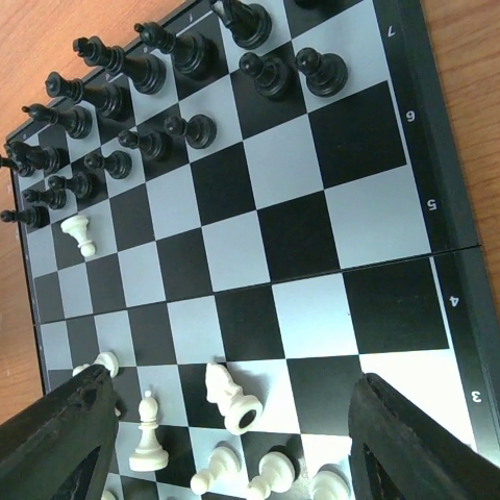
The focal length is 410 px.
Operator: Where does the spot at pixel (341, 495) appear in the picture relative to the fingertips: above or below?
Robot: below
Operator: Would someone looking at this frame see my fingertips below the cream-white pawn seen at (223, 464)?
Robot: no
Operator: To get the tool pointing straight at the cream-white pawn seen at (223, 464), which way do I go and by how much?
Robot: 0.006m to the left, 0.099m down
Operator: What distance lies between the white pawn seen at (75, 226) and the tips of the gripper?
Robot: approximately 0.172m
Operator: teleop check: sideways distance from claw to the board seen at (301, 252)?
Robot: 0.026m to the right
